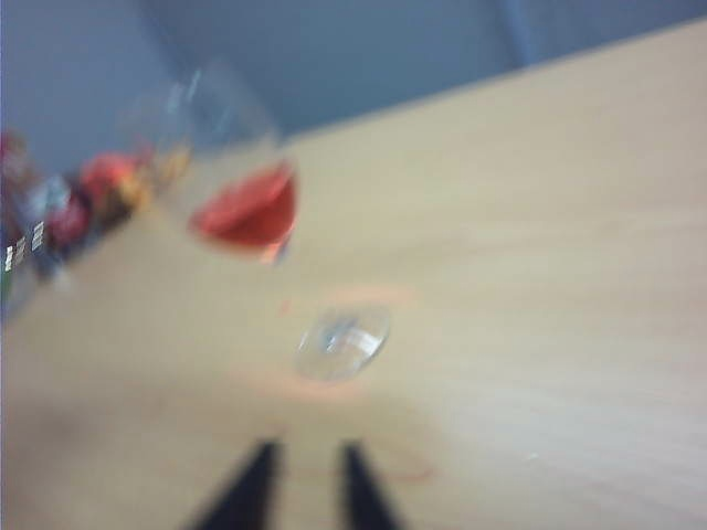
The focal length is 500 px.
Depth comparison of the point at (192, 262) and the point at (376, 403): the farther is the point at (192, 262).
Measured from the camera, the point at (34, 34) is 2002 mm away.
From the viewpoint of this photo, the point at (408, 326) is 346 mm away.
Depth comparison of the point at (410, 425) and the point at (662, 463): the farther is the point at (410, 425).
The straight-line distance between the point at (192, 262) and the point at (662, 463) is 555 mm.
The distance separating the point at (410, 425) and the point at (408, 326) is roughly 83 mm.
